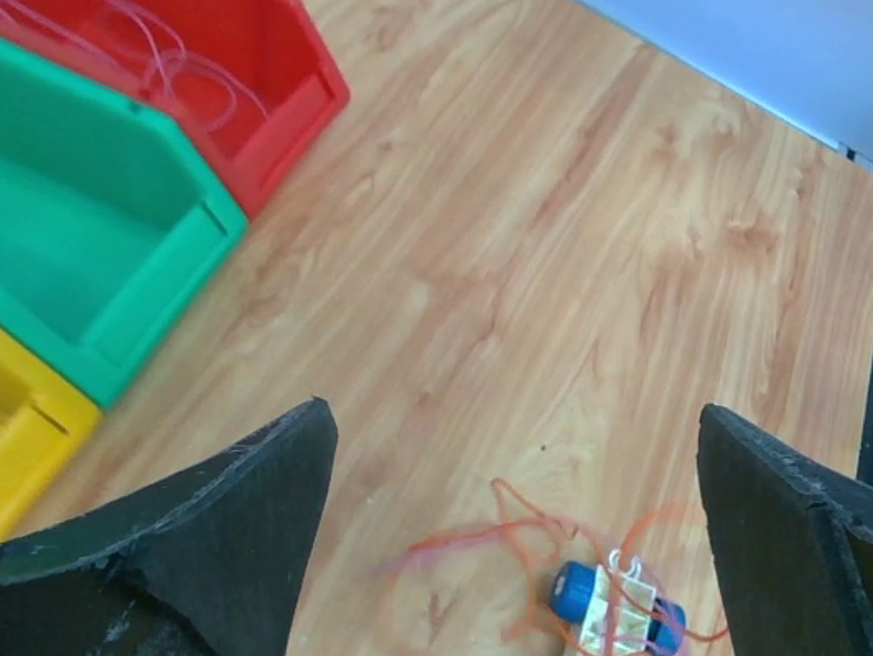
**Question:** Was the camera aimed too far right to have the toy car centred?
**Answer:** no

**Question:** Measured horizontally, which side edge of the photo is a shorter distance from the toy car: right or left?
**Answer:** right

